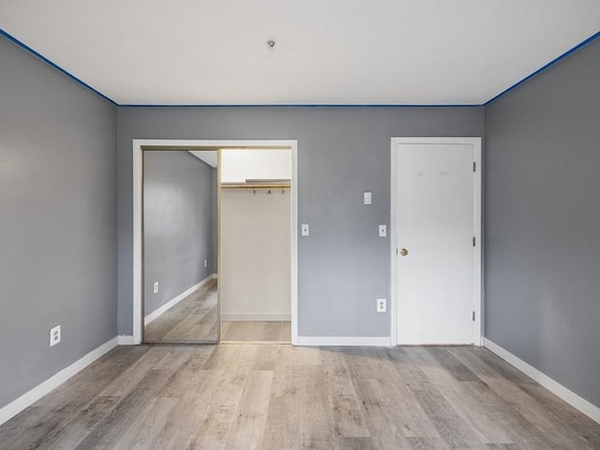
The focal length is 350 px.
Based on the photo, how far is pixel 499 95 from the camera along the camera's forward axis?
3.12m

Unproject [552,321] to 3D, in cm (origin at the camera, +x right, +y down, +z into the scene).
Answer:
(179, 69, 250)

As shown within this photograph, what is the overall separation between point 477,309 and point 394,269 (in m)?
0.89

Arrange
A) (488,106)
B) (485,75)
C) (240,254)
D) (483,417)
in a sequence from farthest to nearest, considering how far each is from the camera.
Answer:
(240,254)
(488,106)
(485,75)
(483,417)

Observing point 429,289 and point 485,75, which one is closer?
point 485,75

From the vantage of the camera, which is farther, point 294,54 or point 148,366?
point 148,366

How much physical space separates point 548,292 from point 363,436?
5.56 ft

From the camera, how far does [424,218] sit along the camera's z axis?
3.37m

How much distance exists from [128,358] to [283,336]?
56.9 inches

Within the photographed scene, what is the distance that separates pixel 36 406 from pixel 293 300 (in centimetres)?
204

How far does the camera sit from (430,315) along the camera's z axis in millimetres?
3387

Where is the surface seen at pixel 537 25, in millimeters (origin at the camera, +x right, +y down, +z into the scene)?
(1361, -1144, 2014)

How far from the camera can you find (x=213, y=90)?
2.96 meters

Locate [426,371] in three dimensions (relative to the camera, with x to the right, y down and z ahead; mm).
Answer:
(1022, 1184, 2834)

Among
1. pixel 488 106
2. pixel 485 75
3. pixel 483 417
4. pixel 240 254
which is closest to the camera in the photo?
pixel 483 417

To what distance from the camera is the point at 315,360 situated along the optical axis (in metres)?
3.04

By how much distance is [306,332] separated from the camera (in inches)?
133

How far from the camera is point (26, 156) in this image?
228 cm

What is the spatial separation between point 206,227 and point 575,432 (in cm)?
346

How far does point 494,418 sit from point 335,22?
2.54 m

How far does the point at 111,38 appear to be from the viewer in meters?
2.14

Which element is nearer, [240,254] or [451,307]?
[451,307]

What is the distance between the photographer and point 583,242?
2.22 m
